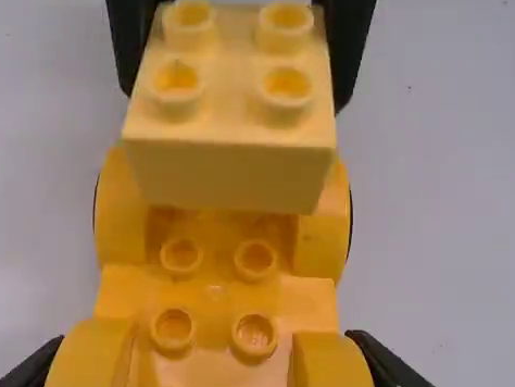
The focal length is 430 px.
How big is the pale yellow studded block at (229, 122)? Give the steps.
Physical span ~ 3.8 cm
Edges: (227, 209), (232, 6)
Span in the image = sqrt((232 - 227)**2 + (209 - 6)**2) = 203 px
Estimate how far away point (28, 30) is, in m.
0.177
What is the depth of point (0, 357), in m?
0.104
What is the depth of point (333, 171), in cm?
9.7
